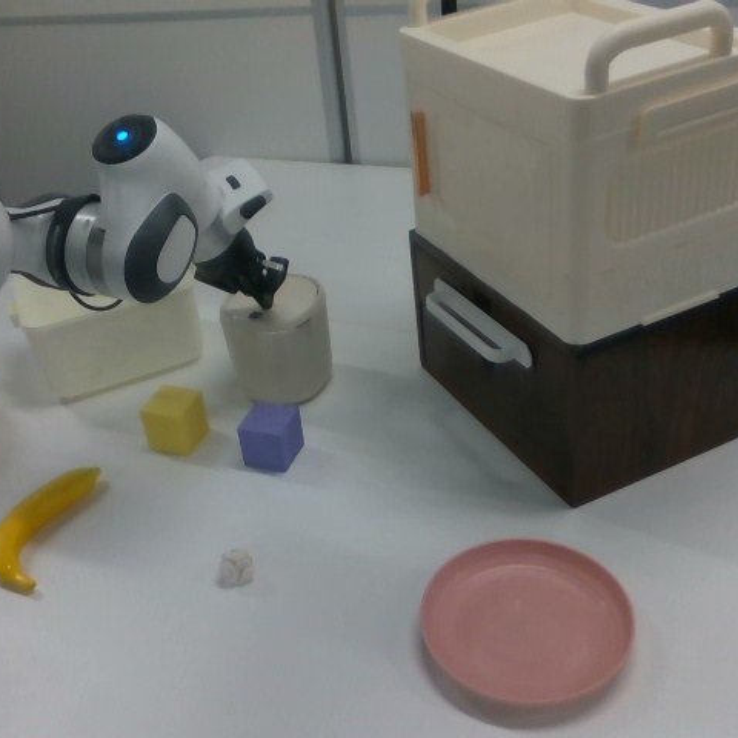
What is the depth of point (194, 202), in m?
0.969
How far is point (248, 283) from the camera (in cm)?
114.0
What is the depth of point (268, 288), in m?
1.154
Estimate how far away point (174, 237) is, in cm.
92.6
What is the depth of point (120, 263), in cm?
90.4
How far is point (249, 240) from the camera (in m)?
1.090
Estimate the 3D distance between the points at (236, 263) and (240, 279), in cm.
5.0
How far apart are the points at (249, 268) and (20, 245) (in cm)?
28.7
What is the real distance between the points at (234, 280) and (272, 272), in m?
0.052
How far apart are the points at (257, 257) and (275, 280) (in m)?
0.039
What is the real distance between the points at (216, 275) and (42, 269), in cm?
21.1
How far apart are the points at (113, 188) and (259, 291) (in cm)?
30.0
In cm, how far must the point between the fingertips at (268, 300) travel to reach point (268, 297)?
2.7
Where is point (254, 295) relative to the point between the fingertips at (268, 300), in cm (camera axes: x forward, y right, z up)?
-3.4, -1.6, 0.3
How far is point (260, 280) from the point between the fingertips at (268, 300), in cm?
5.1
